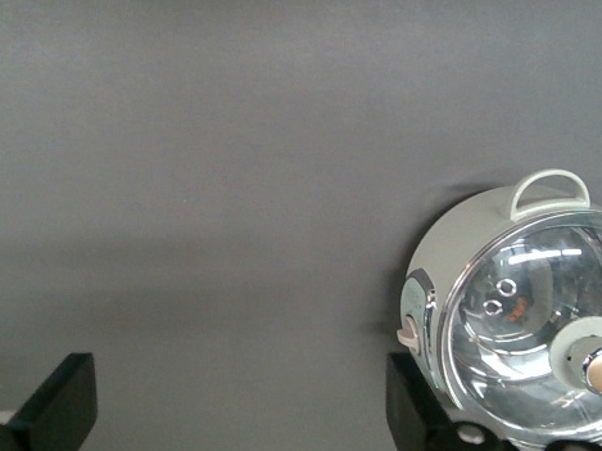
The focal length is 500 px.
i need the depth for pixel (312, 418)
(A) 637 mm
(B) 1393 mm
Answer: (A) 637 mm
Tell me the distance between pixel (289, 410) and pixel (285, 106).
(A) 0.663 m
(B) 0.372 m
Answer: (B) 0.372 m
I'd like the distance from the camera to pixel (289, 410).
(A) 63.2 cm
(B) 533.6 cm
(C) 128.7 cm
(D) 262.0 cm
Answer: (A) 63.2 cm
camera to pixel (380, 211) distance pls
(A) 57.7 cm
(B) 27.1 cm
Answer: (A) 57.7 cm
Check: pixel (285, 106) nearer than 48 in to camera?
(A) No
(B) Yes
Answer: (B) Yes
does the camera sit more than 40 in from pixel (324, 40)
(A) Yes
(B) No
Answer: (B) No
